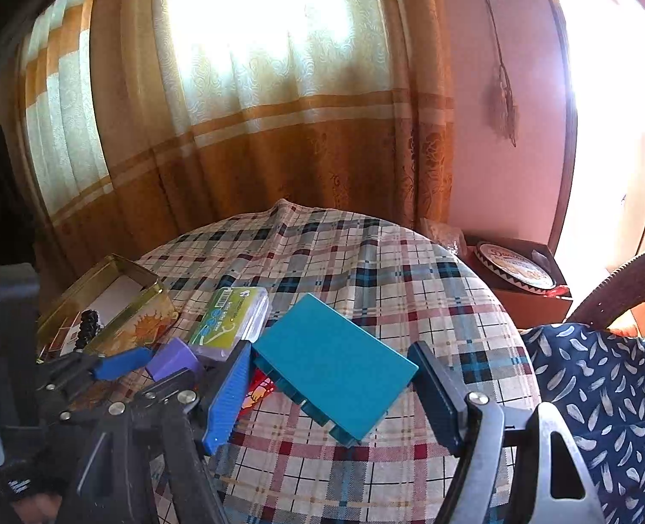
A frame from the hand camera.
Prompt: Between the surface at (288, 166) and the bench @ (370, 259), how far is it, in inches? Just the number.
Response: 17.5

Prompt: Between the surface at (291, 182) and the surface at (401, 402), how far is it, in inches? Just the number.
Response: 23.4

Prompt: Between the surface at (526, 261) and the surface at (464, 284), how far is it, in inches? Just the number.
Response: 23.4

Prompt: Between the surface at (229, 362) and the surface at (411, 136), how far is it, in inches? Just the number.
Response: 21.3

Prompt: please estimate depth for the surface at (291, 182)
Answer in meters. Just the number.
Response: 0.645

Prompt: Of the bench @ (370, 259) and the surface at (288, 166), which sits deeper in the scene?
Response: surface at (288, 166)

